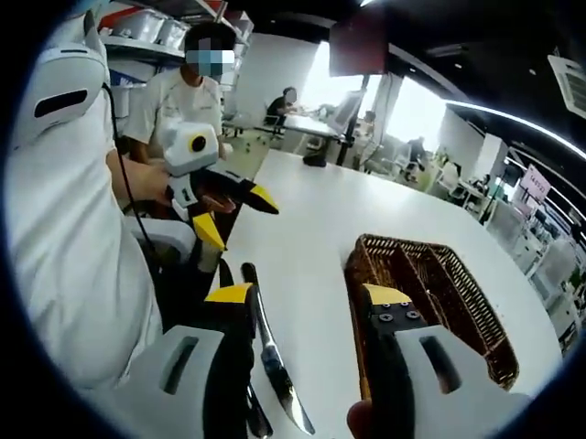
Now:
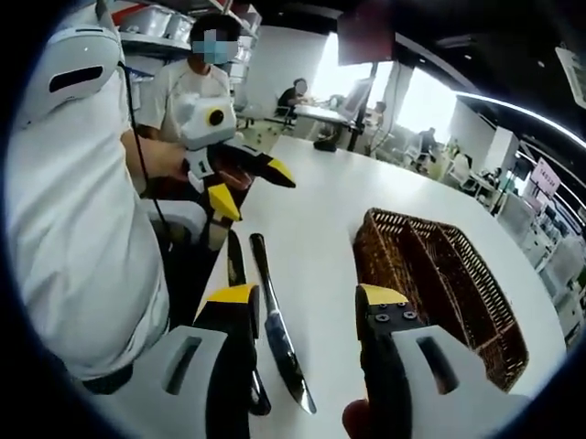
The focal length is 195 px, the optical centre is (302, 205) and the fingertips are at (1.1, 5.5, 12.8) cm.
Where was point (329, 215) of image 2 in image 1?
[319, 238]
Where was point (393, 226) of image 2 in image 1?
[384, 249]
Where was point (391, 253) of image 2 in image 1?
[382, 278]
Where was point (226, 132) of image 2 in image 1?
[209, 158]
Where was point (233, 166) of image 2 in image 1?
[217, 192]
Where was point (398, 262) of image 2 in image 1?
[389, 285]
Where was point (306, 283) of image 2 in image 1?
[298, 313]
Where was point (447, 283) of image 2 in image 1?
[437, 305]
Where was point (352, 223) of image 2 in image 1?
[343, 246]
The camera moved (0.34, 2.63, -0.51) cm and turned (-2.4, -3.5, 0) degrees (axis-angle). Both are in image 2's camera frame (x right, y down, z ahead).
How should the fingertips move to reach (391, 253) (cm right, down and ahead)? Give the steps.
Same point in image 1: (382, 278)
Lens distortion: too large to triangulate
Estimated depth: about 27.9 cm
Right of the camera: about 14.0 cm
Down from the camera: about 7.6 cm
Offset = (right, down, depth) - fingertips = (14.0, 7.6, 27.9) - (1.1, 5.5, 12.8) = (12.9, 2.1, 15.1) cm
Between the fingers? no
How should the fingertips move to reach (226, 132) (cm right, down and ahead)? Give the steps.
Same point in image 1: (209, 158)
Lens distortion: too large to triangulate
Estimated depth: about 25.2 cm
Right of the camera: about -11.0 cm
Down from the camera: about -10.6 cm
Offset = (right, down, depth) - fingertips = (-11.0, -10.6, 25.2) - (1.1, 5.5, 12.8) = (-12.1, -16.1, 12.4) cm
Between the fingers? no
